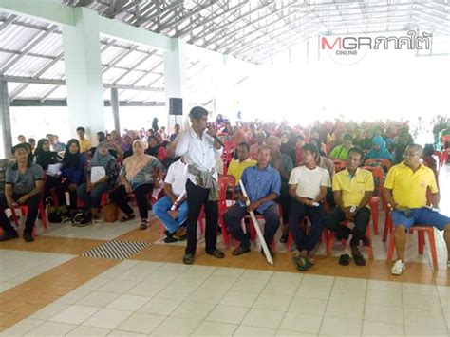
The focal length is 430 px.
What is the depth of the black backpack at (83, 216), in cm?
537.1
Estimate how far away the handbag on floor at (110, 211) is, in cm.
546.9
